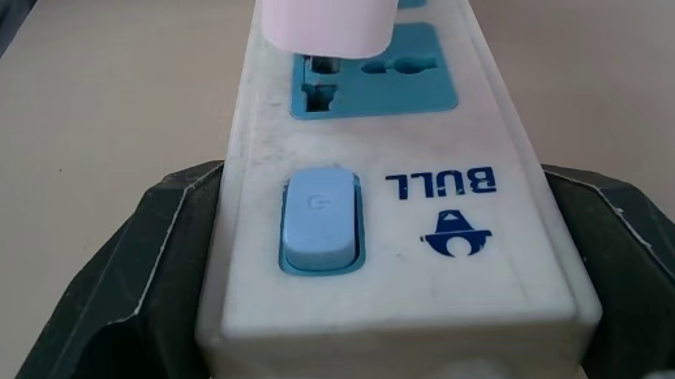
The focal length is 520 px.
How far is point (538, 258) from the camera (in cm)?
7.0
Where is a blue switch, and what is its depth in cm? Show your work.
Position in the image: (319, 233)
Opposite edges: (283, 220), (357, 220)
Apparent size = 357 - 283 = 74 px
Actual size: about 1.1 cm
Distance from the camera = focal length * actual size / apparent size = 520 * 1.1 / 74 = 7.7 cm
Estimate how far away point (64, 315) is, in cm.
5.9
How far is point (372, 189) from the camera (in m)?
0.080
